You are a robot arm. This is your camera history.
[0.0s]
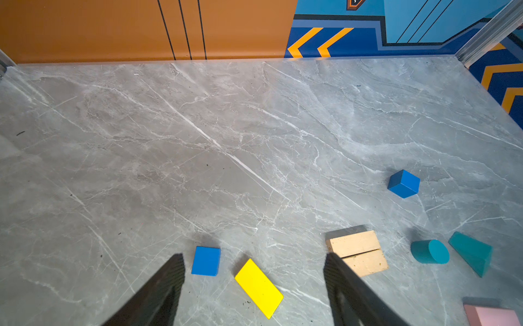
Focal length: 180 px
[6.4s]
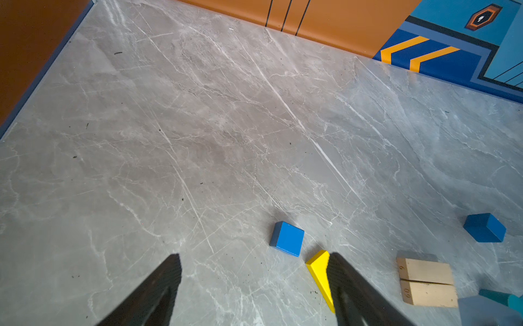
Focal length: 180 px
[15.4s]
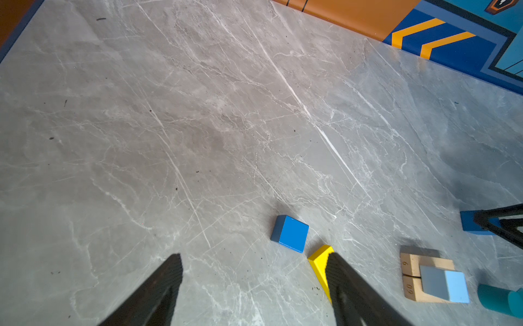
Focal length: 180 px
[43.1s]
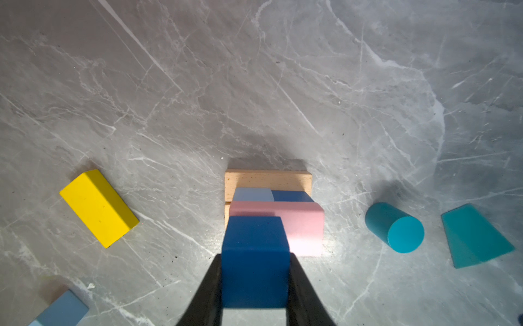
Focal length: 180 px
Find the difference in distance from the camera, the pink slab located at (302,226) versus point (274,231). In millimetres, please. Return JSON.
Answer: {"result_mm": 21}
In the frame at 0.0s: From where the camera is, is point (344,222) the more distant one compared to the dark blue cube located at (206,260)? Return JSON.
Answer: {"result": true}
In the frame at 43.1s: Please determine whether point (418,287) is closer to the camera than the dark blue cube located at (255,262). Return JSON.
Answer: {"result": false}
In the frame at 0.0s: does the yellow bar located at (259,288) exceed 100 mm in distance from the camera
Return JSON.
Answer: {"result": true}
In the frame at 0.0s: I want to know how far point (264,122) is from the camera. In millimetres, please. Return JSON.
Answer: {"result_mm": 366}
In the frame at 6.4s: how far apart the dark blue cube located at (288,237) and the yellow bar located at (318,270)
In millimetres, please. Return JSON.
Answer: {"result_mm": 57}
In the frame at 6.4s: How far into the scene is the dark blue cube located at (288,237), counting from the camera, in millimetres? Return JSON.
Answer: {"result_mm": 219}
